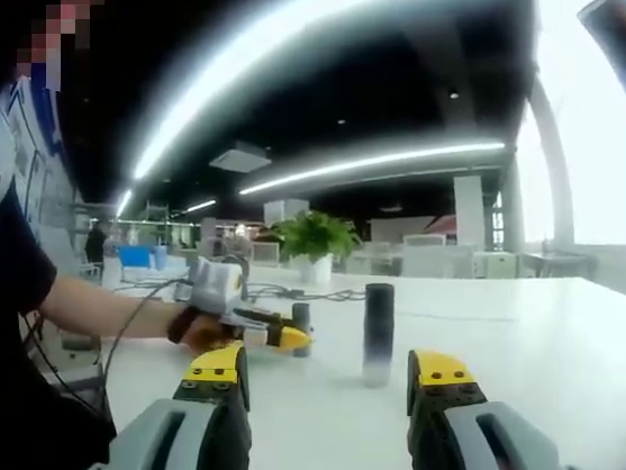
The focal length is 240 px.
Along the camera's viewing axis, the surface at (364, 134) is 328.5 centimetres out.
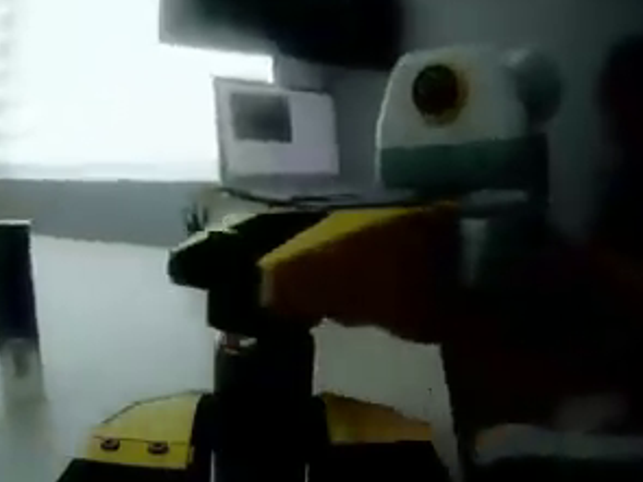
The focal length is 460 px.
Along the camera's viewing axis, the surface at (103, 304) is 51.2 centimetres out.
